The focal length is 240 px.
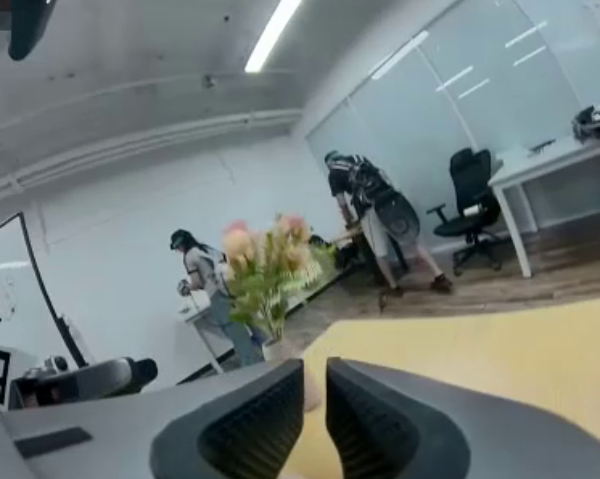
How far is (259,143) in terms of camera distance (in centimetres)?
378.7

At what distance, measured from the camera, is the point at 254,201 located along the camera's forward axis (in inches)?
138.50

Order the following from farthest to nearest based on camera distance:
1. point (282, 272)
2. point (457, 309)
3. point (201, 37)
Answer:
point (201, 37)
point (457, 309)
point (282, 272)

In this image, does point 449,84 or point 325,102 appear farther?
point 325,102

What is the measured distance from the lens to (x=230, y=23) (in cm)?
250.1

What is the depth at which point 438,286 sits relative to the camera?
6.702 feet

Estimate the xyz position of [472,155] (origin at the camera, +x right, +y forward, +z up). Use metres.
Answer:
(1.679, 2.010, 0.835)

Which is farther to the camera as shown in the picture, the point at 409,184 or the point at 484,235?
the point at 409,184

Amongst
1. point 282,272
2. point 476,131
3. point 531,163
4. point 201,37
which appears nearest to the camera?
point 282,272

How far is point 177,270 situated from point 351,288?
7.583 ft

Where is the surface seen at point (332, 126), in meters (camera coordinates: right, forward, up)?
(0.479, 3.474, 1.721)

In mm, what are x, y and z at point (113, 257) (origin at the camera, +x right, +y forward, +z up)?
(-2209, 2497, -215)

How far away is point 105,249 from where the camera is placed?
8.093 feet

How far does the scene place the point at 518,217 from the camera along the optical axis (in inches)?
78.99

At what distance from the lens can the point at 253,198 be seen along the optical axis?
3514 millimetres

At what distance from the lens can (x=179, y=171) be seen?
3.102 metres

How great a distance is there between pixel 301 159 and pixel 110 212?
116.94 inches

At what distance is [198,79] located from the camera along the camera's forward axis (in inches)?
117.04

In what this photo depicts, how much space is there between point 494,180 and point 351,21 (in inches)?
108.88

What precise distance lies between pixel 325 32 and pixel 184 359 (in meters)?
4.689

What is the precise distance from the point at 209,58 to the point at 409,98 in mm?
2806

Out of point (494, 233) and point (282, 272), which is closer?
point (282, 272)

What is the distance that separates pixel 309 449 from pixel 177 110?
4009 mm
